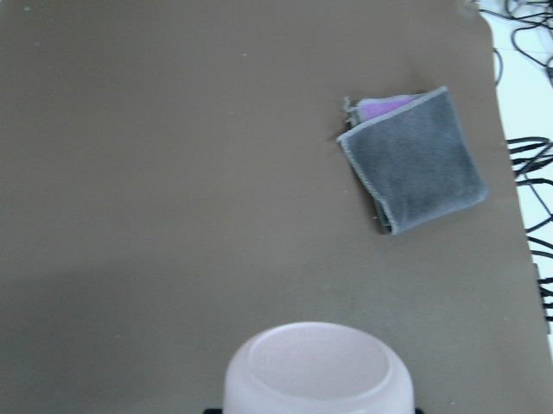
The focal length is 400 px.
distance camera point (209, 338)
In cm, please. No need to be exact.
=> 31 cm
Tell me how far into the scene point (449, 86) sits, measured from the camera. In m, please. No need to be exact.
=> 0.43 m
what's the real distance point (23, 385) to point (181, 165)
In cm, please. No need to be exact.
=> 19 cm
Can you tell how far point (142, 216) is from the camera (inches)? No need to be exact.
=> 12 in
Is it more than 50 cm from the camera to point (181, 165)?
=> nope
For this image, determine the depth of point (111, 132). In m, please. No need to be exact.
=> 0.32 m
